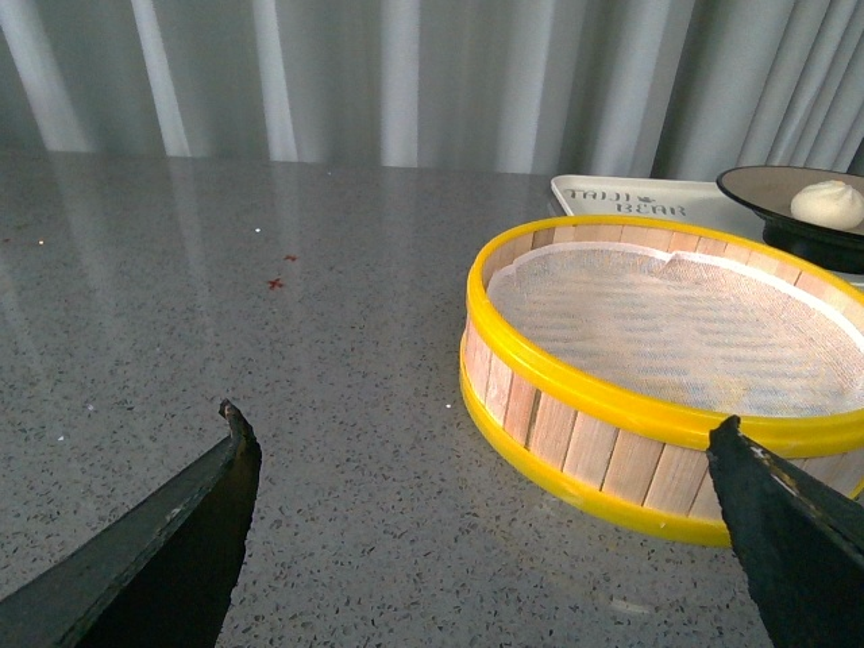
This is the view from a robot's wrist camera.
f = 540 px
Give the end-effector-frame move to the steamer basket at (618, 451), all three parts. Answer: right by 67 mm; down by 81 mm; forward by 86 mm
